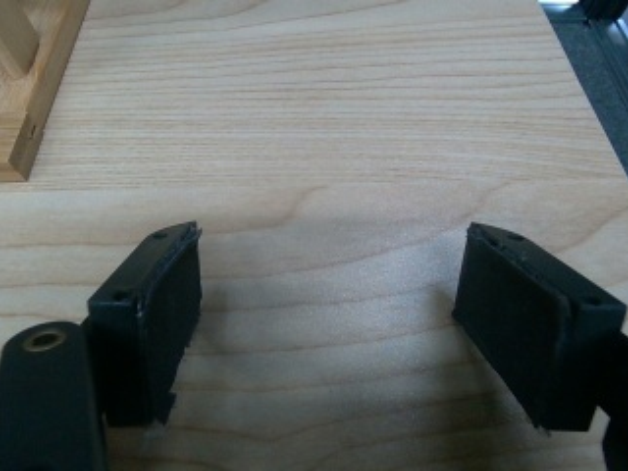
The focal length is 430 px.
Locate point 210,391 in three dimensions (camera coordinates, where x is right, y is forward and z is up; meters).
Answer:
(-0.024, 0.095, -0.036)

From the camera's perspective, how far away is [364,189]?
12.5 cm

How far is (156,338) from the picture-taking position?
0.230ft

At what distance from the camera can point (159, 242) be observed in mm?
84

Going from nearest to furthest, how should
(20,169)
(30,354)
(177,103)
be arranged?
(30,354), (20,169), (177,103)

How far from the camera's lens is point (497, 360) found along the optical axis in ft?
0.260

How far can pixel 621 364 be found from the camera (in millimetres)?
64

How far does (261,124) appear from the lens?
0.137 meters

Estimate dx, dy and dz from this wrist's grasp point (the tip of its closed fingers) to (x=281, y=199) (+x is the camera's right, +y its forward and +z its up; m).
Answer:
(-0.011, 0.010, 0.019)

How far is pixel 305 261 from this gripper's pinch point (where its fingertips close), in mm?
4

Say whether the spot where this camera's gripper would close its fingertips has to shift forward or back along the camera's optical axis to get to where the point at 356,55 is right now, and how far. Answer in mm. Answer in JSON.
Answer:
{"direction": "forward", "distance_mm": 42}

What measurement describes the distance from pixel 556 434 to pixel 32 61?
0.593 feet

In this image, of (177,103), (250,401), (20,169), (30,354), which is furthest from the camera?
(177,103)

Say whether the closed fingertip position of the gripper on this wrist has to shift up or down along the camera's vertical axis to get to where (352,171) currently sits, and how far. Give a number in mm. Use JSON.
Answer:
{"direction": "up", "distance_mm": 28}

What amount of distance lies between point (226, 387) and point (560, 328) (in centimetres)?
6.8

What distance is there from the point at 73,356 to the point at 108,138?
0.306 feet

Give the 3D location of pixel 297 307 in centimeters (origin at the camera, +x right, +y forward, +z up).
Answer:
(-0.4, 10.7, -1.8)

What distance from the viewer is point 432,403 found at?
96 mm

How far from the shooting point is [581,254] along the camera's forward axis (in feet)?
0.384

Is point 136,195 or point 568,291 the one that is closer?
point 568,291

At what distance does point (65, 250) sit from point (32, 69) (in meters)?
0.068

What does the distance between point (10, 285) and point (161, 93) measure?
0.077m

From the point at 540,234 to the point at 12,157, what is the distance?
150mm

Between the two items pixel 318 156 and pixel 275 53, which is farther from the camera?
pixel 275 53

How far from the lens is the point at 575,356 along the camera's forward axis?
0.064 meters

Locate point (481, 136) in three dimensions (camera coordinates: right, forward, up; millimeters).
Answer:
(52, 137, 31)
